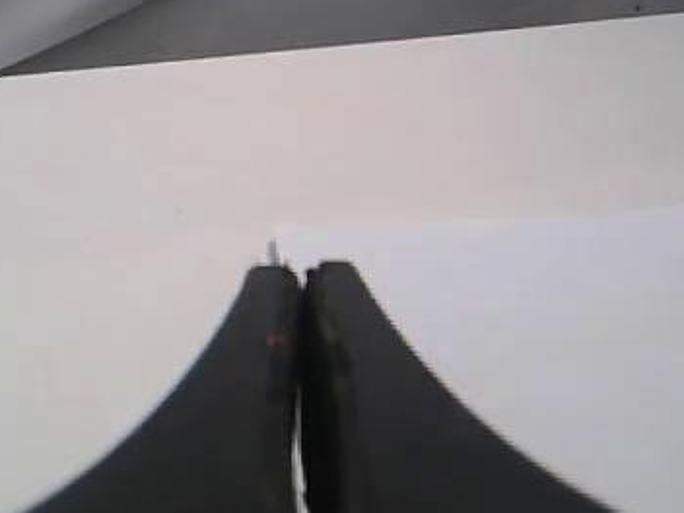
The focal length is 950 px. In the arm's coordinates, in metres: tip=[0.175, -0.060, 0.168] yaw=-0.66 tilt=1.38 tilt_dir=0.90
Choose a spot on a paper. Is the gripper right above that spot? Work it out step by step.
Paper: pixel (628, 376)
Spot straight below the gripper: below the picture
Offset right in the picture ≈ 0.148 m
Offset up in the picture ≈ 0.207 m
Picture right, in the arm's axes = (cos(yaw), sin(yaw)) = (cos(-0.66), sin(-0.66)) = (0.790, -0.613)
Picture up, in the arm's axes = (-sin(yaw), cos(yaw)) = (0.613, 0.790)
Move = offset right * picture right + offset up * picture up = 0.148 * (0.790, -0.613) + 0.207 * (0.613, 0.790) = (0.244, 0.073) m
Target = tip + move = (0.175, -0.060) + (0.244, 0.073) = (0.419, 0.013) m
Distance to move = sqrt(0.244^2 + 0.073^2) = 0.255 m
Lined up (within 0.02 m)? 0.255 >= 0.02, so no
